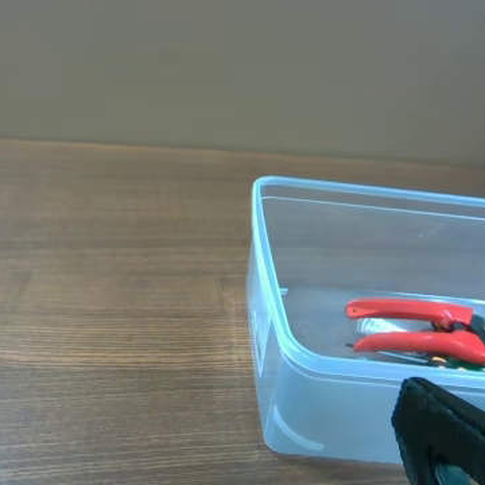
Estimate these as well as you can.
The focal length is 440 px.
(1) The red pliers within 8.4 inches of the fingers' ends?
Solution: No.
